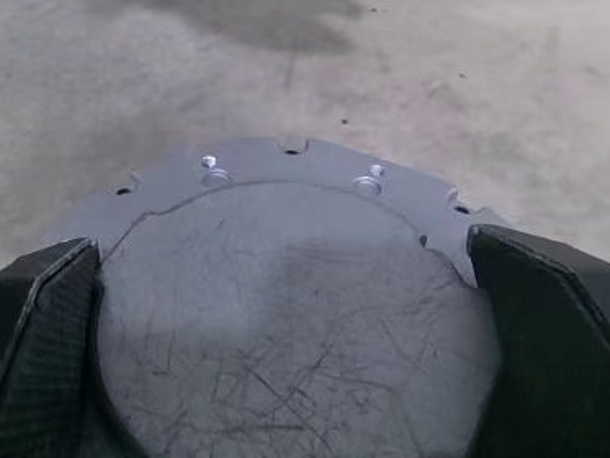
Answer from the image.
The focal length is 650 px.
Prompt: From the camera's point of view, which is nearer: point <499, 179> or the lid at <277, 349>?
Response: the lid at <277, 349>

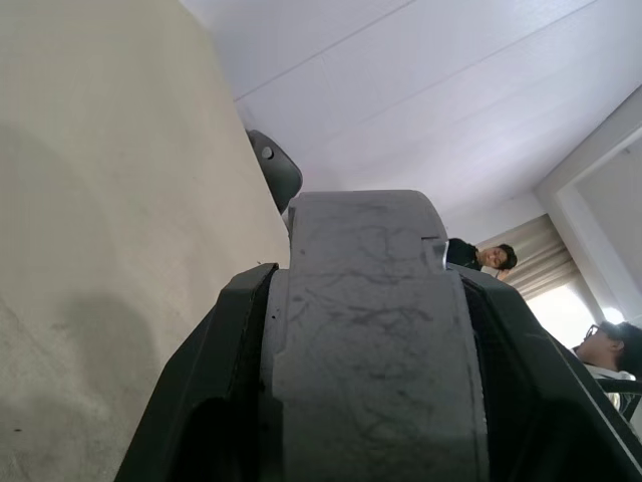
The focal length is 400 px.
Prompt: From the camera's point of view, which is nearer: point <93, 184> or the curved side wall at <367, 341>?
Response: the curved side wall at <367, 341>

